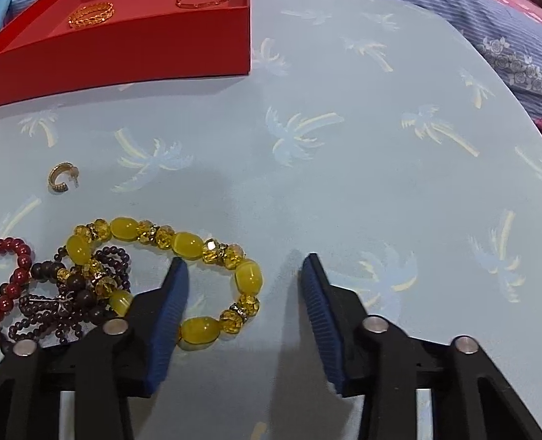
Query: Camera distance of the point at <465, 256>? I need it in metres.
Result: ~0.133 m
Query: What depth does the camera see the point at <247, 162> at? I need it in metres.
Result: ~0.157 m
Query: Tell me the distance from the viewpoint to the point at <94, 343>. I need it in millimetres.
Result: ~67 mm
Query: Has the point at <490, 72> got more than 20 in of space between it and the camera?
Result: no
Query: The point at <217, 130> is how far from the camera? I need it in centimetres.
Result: ~16.9 cm
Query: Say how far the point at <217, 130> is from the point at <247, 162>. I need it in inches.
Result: ~1.1 in
